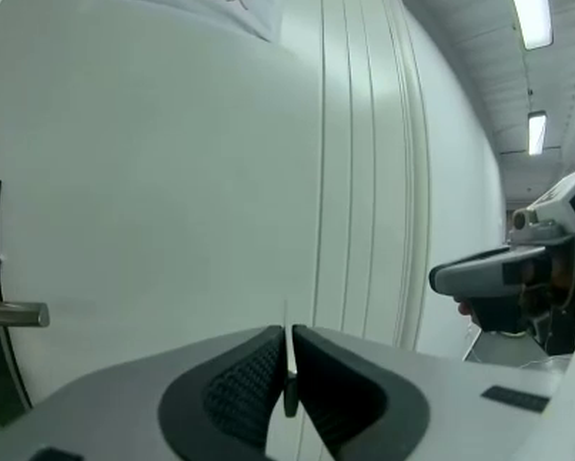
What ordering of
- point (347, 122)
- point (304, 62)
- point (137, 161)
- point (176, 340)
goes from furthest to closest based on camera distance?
point (347, 122), point (304, 62), point (176, 340), point (137, 161)

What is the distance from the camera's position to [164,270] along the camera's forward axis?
0.772ft

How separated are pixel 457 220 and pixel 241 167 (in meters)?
0.902

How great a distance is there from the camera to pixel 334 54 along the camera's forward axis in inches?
15.03

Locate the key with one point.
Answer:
[287, 361]

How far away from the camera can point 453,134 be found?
0.778 meters

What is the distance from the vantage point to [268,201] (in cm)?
31.1

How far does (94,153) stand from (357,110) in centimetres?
47.3

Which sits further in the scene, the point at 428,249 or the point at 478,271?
the point at 428,249

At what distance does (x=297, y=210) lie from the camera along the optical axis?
341 mm

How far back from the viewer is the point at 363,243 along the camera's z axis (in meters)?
0.436

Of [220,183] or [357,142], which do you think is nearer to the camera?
[220,183]

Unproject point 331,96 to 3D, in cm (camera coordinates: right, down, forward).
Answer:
(8.9, -26.4, 37.8)

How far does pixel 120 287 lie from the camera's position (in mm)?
206

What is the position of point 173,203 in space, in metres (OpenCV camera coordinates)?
(-0.137, -0.032, 0.239)

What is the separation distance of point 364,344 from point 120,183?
0.891 feet

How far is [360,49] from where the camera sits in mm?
434

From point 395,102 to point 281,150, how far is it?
440 mm
